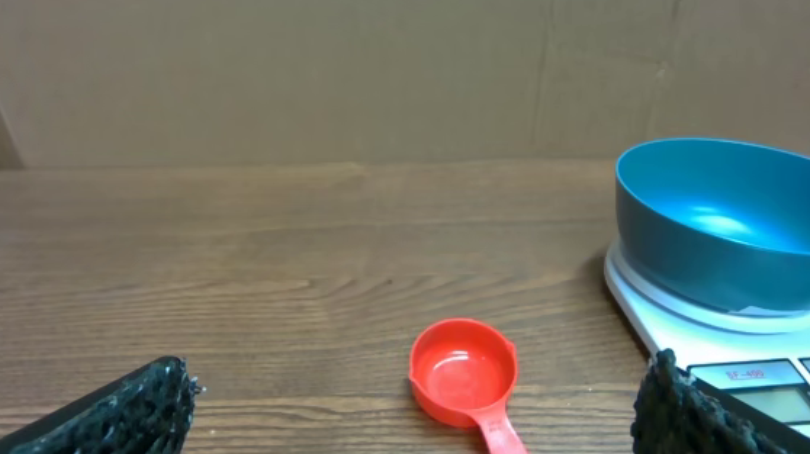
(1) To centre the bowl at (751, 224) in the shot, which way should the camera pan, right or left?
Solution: right
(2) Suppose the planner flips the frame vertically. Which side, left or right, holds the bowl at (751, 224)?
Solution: right
